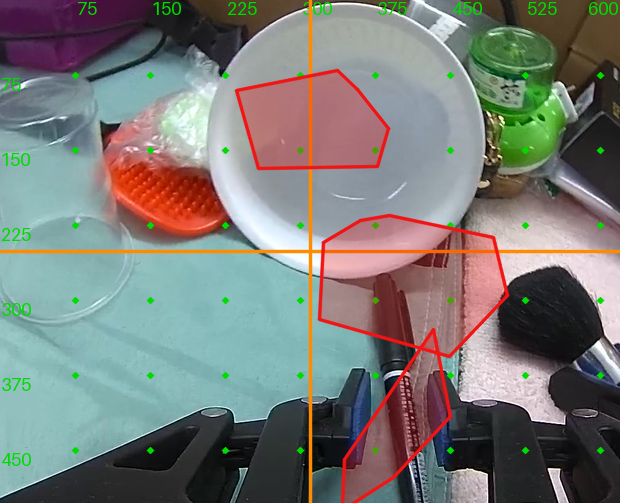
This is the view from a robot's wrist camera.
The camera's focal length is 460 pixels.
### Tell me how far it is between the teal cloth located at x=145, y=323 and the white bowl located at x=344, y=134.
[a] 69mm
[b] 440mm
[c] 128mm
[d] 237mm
[c]

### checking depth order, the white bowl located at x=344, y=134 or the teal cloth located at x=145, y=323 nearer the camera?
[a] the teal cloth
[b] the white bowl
[a]

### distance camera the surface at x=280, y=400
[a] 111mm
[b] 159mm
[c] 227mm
[b]

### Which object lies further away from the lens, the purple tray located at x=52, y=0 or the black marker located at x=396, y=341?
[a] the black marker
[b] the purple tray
[b]

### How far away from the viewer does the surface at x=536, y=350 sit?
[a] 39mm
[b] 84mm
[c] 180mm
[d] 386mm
[c]

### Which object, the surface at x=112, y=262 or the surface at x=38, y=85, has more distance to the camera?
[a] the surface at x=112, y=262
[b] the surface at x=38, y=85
[a]

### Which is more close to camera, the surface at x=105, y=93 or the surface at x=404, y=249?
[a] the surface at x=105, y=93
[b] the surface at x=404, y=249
[b]

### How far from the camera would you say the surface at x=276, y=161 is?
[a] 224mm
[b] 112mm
[a]

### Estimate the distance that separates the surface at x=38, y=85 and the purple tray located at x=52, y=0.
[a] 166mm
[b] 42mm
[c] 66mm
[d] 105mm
[a]

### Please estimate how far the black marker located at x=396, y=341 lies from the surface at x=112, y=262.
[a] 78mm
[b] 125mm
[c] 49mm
[b]

